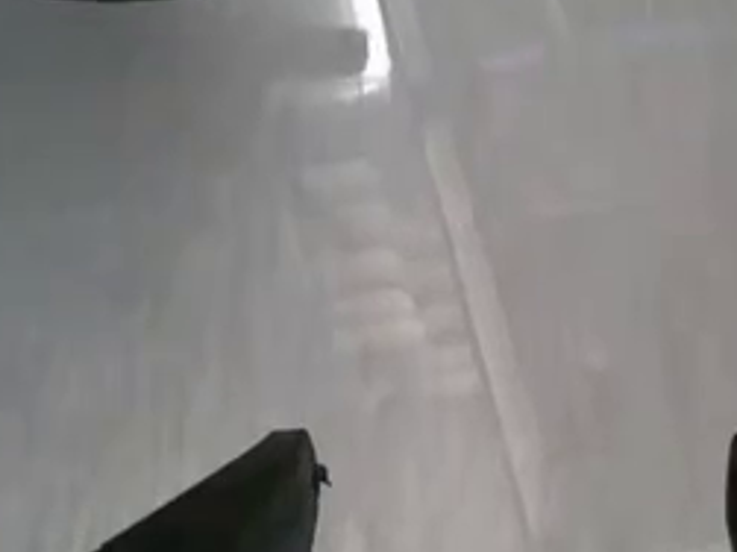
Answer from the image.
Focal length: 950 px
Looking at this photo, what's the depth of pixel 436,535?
20.6 cm
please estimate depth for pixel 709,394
22.4 cm
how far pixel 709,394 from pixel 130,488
13.8 cm
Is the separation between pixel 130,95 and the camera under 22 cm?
no
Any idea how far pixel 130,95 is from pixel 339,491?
14.2 cm
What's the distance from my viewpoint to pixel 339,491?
21.3 cm
